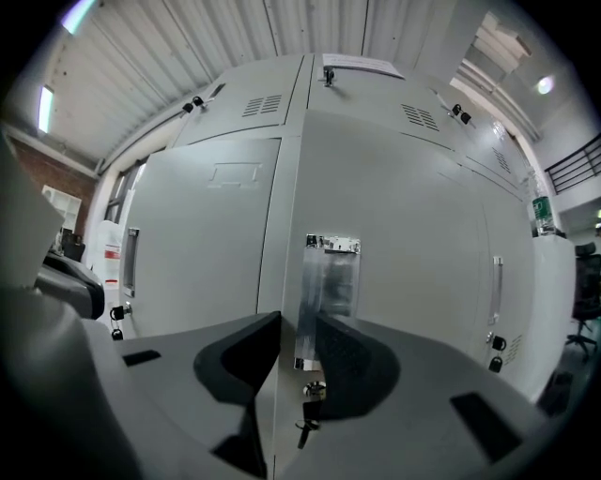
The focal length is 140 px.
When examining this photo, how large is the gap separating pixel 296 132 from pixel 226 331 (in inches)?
9.04

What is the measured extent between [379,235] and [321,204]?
0.062 m

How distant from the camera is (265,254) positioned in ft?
0.474

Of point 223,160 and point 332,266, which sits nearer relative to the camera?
point 332,266

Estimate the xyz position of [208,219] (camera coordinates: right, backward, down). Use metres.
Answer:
(-0.109, -0.153, -0.028)

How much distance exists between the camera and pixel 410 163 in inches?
5.58

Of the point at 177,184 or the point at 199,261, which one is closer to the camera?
the point at 199,261

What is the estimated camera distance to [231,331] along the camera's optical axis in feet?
0.209

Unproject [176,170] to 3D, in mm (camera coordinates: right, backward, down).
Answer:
(-202, -173, -119)

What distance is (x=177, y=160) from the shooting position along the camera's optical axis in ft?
0.585

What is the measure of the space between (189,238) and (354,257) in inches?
7.43

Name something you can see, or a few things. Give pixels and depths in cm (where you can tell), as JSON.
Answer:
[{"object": "shiny handle", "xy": [329, 301], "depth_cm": 11.0}, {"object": "small key", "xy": [302, 430]}]

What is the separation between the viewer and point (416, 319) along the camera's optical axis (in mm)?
106

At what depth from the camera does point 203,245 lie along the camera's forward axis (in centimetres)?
14.8

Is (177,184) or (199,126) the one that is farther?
(199,126)

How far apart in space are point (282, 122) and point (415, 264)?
256mm

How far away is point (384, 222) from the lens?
125mm

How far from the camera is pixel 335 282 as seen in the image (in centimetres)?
11.3
